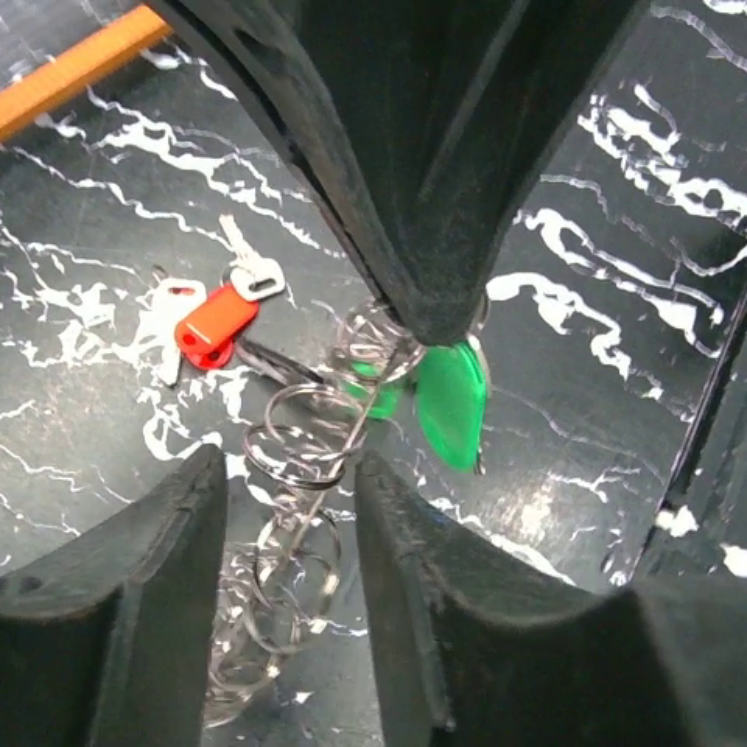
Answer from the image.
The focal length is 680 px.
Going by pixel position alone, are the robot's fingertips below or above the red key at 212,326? Below
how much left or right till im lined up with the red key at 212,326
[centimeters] Left: 3.8 centimeters
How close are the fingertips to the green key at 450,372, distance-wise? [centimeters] 4.1 centimeters
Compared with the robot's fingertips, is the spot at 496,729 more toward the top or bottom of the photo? Bottom
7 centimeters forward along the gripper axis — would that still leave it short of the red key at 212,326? Yes
